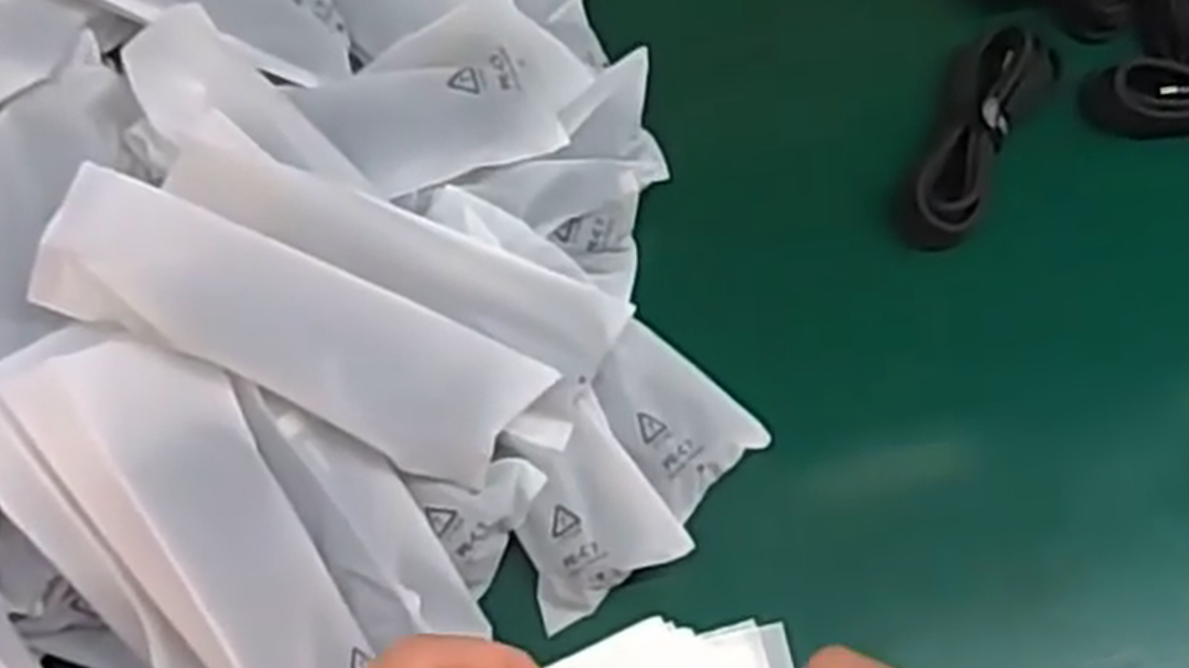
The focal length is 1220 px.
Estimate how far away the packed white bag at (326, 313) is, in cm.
38.5
